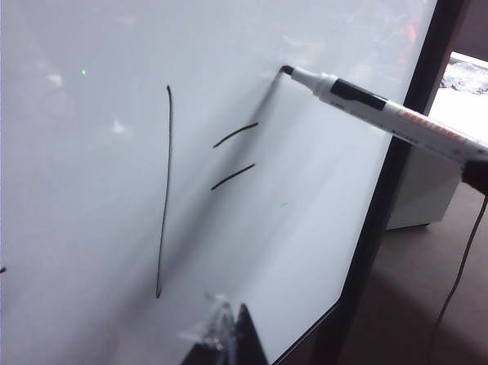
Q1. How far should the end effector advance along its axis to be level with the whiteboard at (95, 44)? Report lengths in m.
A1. 0.069

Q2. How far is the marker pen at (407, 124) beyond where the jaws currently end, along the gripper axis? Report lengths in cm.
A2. 10.9

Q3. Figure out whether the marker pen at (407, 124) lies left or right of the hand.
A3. right

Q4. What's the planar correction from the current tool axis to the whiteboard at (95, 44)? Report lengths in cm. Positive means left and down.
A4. (+5.1, -5.5)

